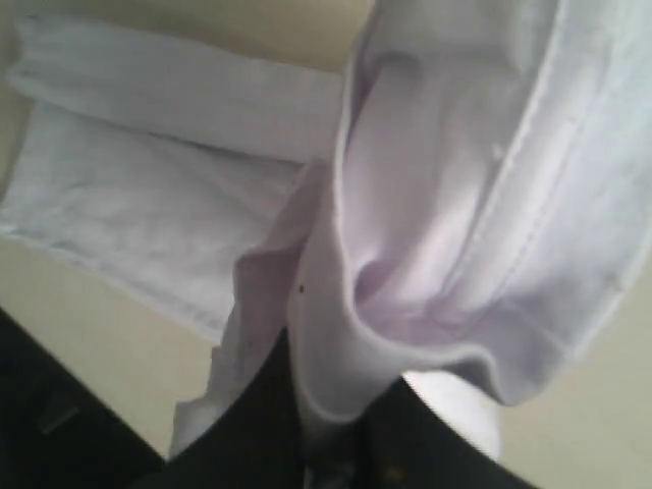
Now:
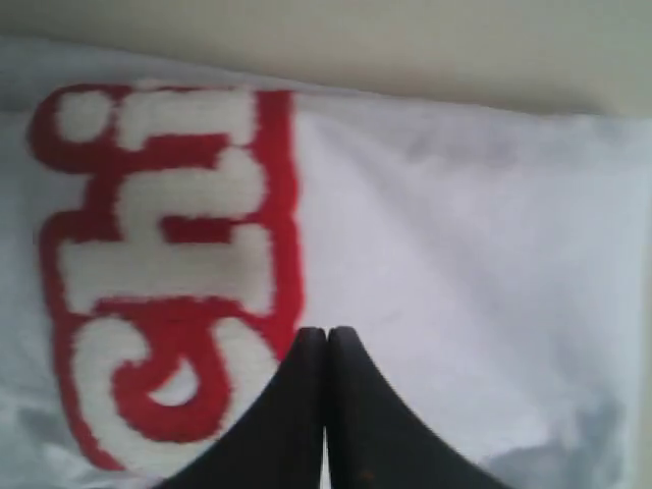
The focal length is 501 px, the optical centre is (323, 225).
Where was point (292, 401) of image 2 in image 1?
on the gripper
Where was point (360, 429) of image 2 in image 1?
on the gripper
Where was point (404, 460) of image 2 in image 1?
on the gripper
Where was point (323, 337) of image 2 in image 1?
on the gripper
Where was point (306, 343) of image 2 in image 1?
on the gripper
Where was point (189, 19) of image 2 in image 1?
out of view
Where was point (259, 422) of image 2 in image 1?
on the gripper
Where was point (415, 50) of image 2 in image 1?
out of view
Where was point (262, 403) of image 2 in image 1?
on the gripper
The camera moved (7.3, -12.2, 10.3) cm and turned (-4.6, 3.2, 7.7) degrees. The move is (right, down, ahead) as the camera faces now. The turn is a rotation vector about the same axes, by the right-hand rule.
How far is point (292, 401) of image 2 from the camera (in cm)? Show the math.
Match in image 1: it moves with the camera, so can't triangulate
Depth ≈ 8.3 cm
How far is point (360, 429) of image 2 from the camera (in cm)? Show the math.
Match in image 1: it moves with the camera, so can't triangulate
Depth ≈ 7.5 cm
